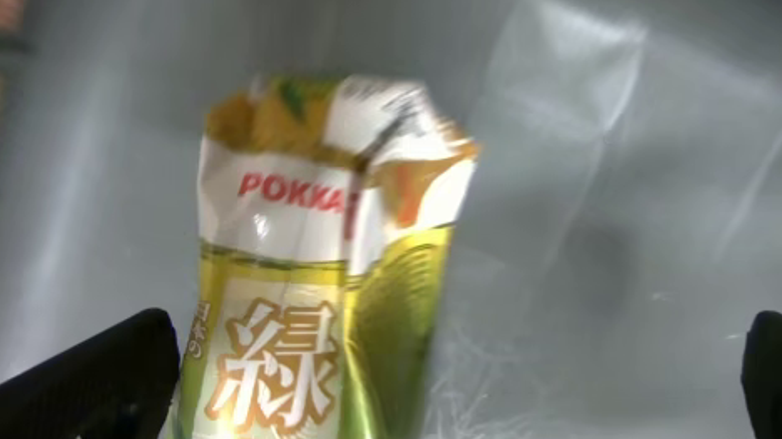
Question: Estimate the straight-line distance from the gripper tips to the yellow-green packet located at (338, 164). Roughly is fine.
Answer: 0.04 meters

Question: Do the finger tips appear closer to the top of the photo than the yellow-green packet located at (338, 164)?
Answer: no

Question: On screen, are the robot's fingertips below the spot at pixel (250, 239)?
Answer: yes

